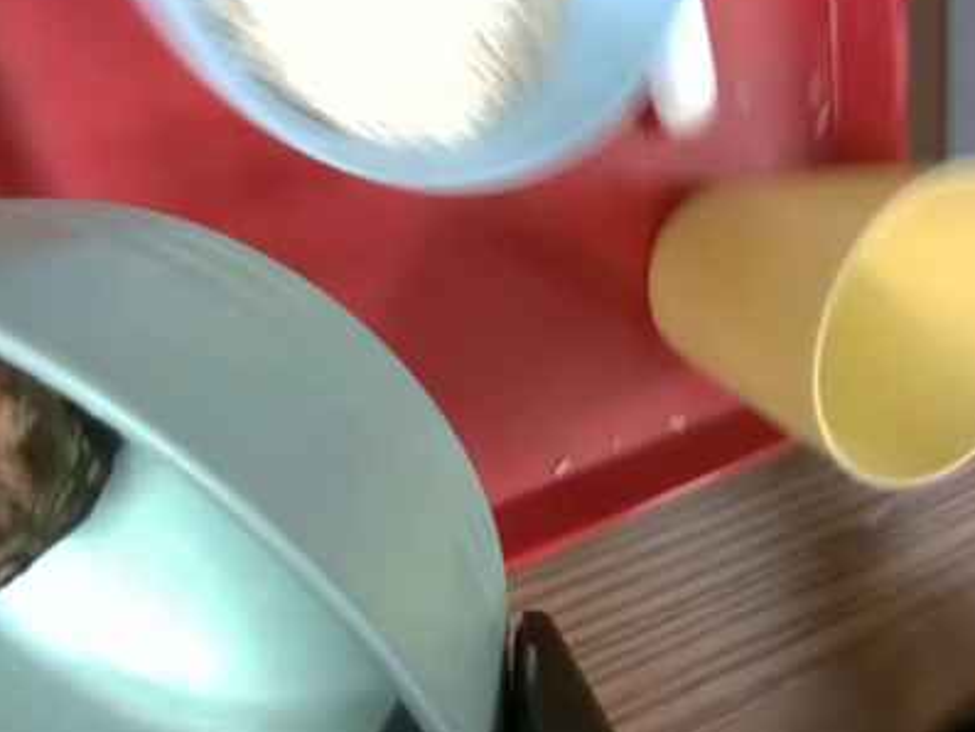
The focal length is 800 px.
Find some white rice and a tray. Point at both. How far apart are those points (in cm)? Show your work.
White rice: pixel (391, 20), depth ≈ 17.7 cm
Tray: pixel (494, 281), depth ≈ 22.5 cm
Offset in the image plane ≈ 5.7 cm
Depth offset = 22.5 − 17.7 = 4.8 cm
Distance = √(offset in the image plane² + depth offset²) = √(5.7² + 4.8²) = 7.5 cm
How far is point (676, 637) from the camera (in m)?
0.30
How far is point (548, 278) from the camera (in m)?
0.23
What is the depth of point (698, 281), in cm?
21.5
